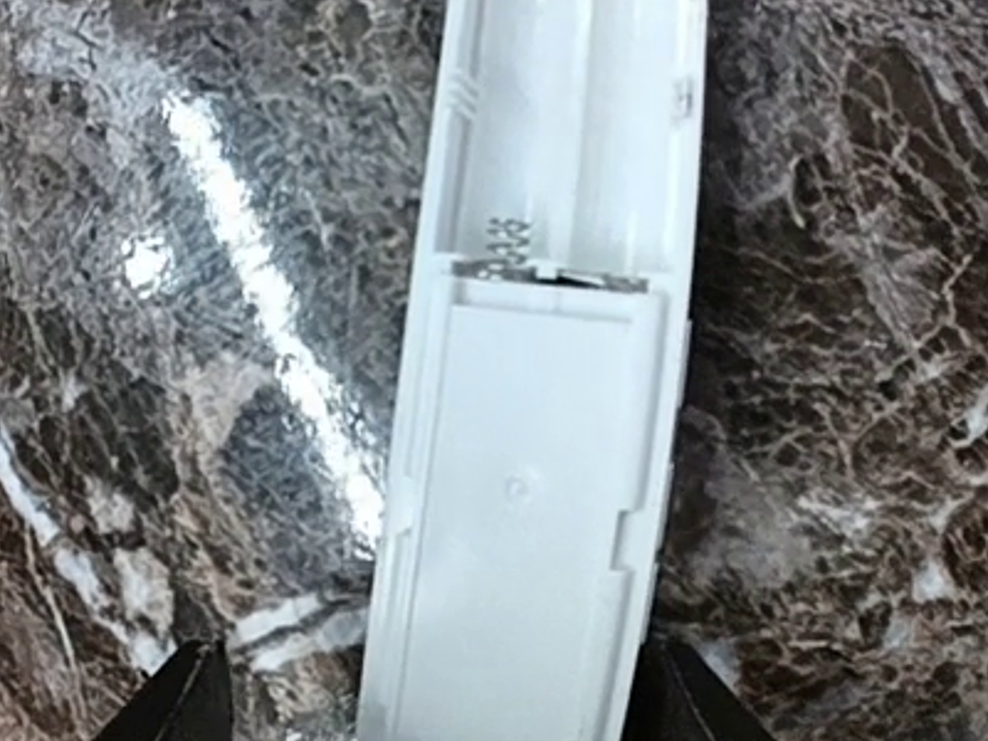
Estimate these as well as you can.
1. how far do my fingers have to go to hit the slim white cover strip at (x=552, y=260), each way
right: 0.5 in; up: 1.9 in; forward: 0.8 in
